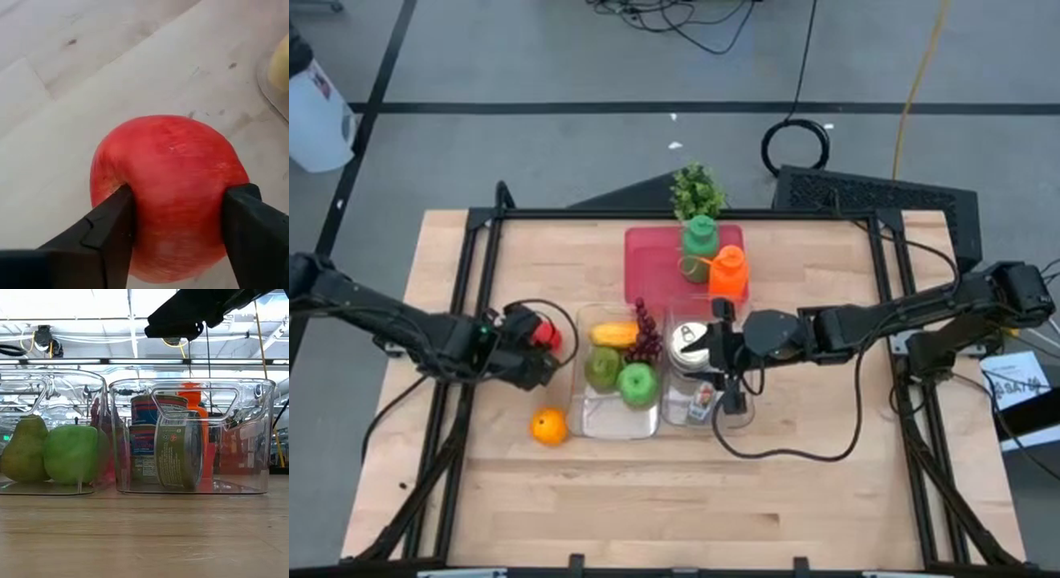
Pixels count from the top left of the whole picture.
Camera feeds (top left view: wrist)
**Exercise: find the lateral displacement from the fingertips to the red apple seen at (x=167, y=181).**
Roughly 0.4 centimeters left for the red apple seen at (x=167, y=181).

